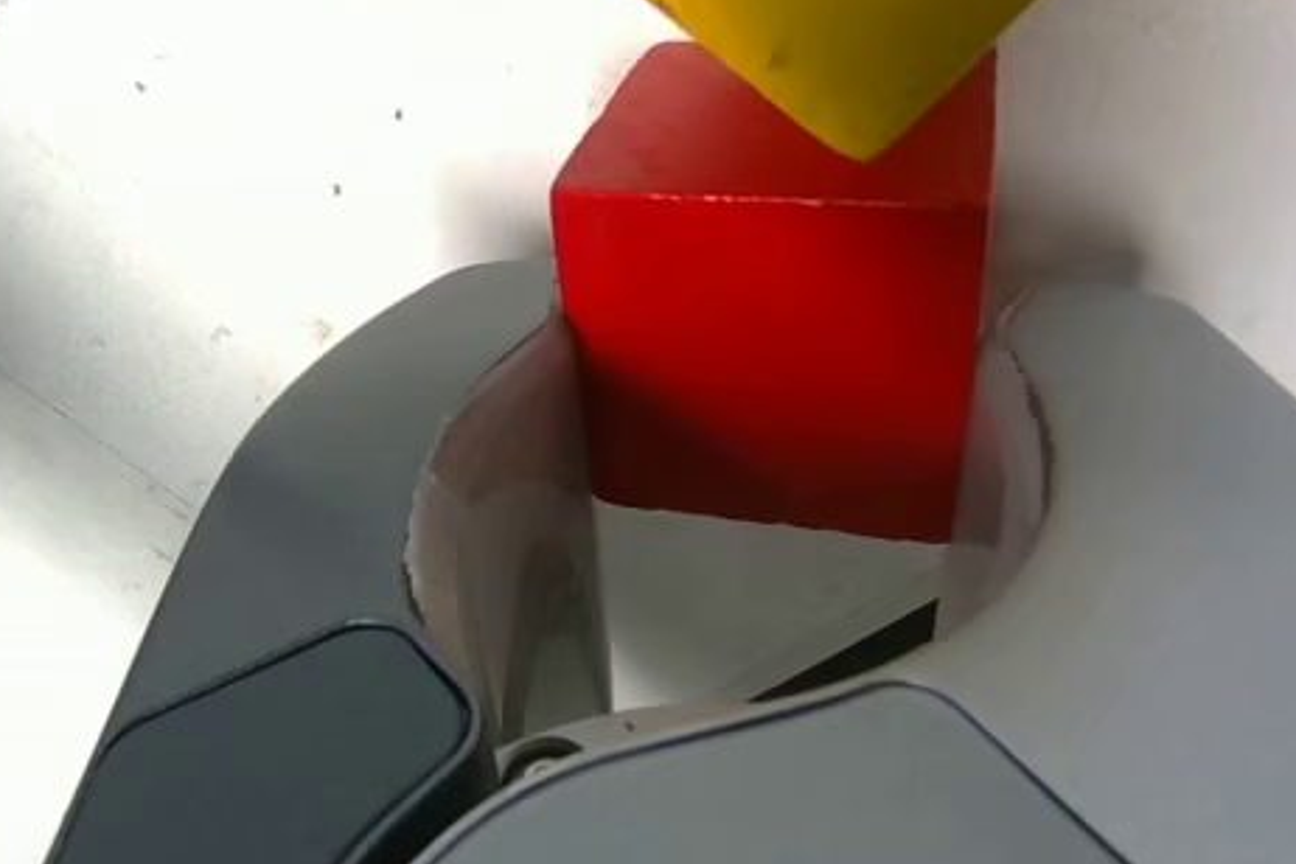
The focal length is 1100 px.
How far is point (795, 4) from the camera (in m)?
0.087
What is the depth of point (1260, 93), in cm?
11.7
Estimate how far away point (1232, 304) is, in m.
0.132
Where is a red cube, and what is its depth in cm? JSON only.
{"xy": [770, 295], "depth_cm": 10.4}
